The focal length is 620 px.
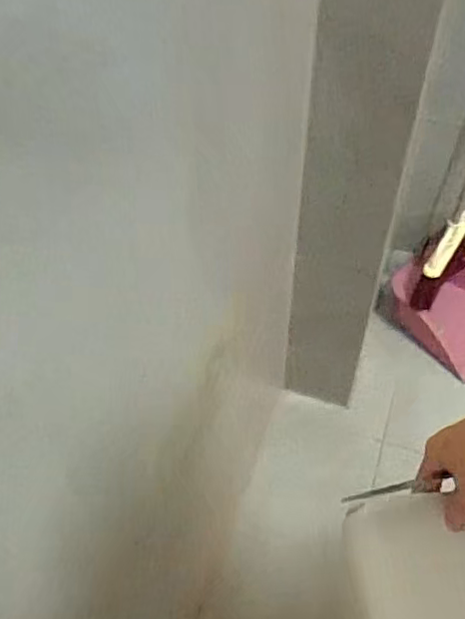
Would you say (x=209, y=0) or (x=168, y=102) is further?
(x=168, y=102)

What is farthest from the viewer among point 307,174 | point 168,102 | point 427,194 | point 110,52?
point 427,194

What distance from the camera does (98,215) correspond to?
951 mm

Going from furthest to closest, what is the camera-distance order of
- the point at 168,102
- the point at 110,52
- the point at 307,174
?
the point at 307,174, the point at 168,102, the point at 110,52

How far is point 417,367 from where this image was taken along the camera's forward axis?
4.279ft

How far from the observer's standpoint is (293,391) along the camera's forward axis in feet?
4.119

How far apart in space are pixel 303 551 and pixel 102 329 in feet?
1.806

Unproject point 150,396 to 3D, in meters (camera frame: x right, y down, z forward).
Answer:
(-0.148, 0.159, 1.150)

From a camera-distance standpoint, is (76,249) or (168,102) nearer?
(168,102)

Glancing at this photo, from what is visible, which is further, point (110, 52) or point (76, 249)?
point (76, 249)

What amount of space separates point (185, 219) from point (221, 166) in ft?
0.408

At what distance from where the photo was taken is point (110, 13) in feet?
2.099

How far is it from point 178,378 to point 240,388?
12.9 centimetres

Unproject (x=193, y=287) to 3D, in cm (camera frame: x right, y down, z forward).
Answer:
(-6.8, -3.9, 110.6)

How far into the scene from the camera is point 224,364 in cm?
120.2

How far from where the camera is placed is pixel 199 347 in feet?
3.881

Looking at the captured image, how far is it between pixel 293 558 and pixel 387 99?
0.820 metres

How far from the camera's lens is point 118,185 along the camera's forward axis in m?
0.918

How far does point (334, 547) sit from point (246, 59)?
873 millimetres

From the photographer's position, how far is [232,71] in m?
0.765

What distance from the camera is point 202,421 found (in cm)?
120.0

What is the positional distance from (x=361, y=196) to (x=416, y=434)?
53.8cm

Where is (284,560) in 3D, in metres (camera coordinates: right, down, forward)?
(0.097, 0.459, 1.133)
